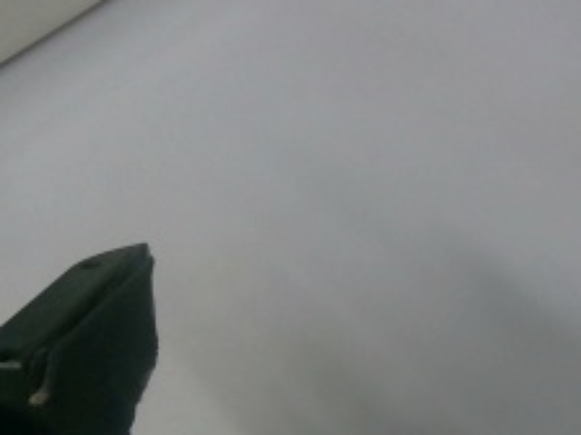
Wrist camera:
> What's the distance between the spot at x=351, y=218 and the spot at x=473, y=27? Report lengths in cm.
12.8 centimetres
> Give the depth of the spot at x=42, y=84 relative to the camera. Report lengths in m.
0.304 metres
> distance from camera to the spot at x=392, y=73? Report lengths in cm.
27.2 centimetres
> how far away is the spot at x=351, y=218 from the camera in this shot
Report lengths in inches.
9.0 inches
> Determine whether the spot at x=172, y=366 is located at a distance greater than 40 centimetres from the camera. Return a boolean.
false
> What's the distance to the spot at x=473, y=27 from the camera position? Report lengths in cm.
28.2 centimetres
